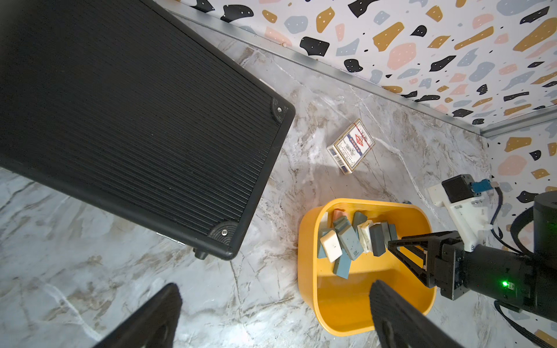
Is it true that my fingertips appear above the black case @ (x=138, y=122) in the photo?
Nope.
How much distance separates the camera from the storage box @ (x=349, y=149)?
The storage box @ (x=349, y=149) lies at roughly 35.0 centimeters from the camera.
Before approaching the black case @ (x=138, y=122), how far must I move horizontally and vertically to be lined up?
The end effector points straight at the black case @ (x=138, y=122) after shifting 13.5 centimeters to the left and 4.9 centimeters up.
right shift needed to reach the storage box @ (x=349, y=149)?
yep
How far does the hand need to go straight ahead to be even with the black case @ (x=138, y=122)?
The remaining forward travel before the fingers are even with the black case @ (x=138, y=122) is 13.4 centimeters.
